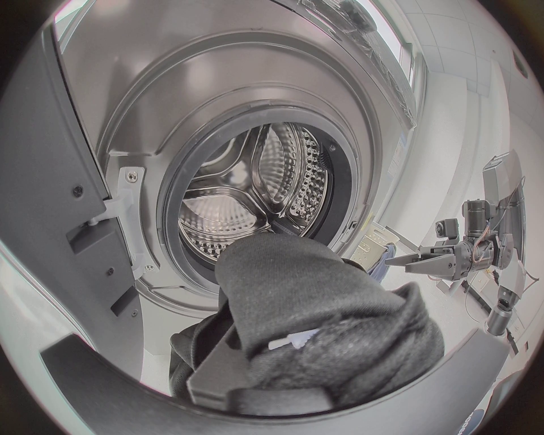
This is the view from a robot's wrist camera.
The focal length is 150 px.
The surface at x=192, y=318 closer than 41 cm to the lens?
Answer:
yep
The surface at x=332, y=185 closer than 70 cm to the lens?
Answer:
yep
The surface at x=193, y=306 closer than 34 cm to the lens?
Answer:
yep
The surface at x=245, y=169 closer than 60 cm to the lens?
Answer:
yep
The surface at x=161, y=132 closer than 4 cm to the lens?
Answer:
nope
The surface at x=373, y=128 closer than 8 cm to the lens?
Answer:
nope
